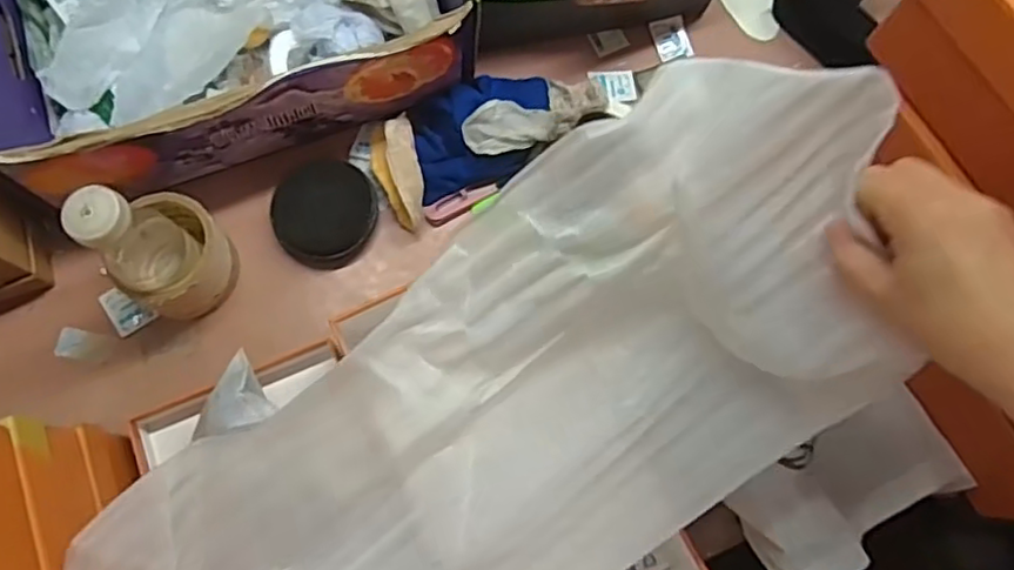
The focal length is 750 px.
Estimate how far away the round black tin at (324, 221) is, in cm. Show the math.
Endpoints: (324, 158), (324, 270)
Physical size ≈ 10.1 cm
Size in pixels = 270 − 158 = 112 px
Distance = focal length × physical size ÷ size in pixels = 750 × 10.1 ÷ 112 = 67.6 cm
